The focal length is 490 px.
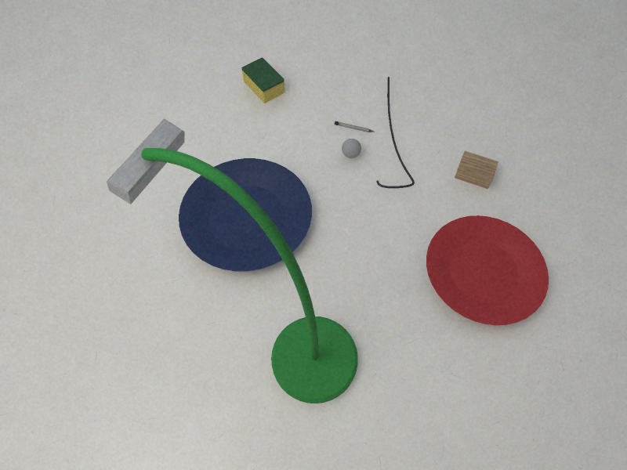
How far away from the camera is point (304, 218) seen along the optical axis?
0.91m

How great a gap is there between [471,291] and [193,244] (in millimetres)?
503

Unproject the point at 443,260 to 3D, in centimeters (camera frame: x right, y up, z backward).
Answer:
(23.6, -4.6, -88.4)

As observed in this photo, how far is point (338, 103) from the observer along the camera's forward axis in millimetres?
1080

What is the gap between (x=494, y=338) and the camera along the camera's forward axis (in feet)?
2.70

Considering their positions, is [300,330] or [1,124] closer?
[300,330]

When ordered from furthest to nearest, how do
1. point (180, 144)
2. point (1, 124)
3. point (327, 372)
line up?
point (1, 124), point (327, 372), point (180, 144)

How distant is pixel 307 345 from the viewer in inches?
31.36

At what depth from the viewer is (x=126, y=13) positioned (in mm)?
1223

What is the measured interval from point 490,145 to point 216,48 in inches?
26.27

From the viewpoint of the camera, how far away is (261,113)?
1065mm

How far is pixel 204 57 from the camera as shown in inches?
45.22

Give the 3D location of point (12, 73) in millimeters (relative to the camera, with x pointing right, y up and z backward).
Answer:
(-690, 371, -1119)

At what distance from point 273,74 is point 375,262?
1.580 ft

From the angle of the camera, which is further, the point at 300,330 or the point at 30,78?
the point at 30,78

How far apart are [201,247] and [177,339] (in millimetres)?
167

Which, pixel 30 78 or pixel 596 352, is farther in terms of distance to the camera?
pixel 30 78

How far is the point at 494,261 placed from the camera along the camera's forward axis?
0.89 m

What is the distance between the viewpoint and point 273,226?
47.2 cm

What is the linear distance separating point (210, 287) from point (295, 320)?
6.55 inches

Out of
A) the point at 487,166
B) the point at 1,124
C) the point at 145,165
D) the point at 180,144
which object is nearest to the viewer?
the point at 145,165

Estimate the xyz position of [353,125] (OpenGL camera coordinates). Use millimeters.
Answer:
(84, 232, -1039)

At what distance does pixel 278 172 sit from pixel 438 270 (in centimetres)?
35.8
